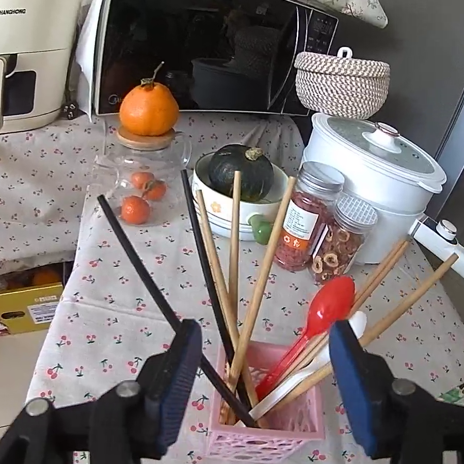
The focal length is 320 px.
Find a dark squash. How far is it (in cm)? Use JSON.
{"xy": [233, 157], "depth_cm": 43.9}
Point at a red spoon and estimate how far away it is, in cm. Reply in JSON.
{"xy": [331, 306], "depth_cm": 21.7}
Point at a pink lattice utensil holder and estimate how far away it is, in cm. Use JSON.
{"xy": [293, 425], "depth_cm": 22.3}
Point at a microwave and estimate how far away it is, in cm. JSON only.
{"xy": [225, 35], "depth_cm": 45.0}
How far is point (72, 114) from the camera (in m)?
0.465
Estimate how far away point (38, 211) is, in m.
0.470
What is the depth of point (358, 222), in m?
0.375
